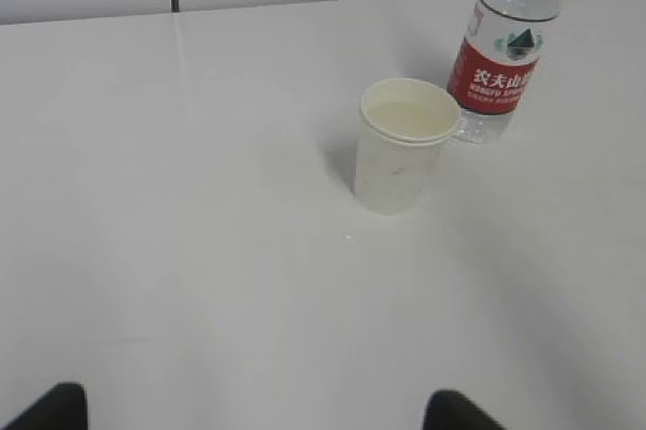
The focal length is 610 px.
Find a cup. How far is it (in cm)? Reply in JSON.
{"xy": [401, 146], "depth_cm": 42.1}
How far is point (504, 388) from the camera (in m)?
0.39
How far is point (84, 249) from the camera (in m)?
0.45
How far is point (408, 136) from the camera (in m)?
0.42
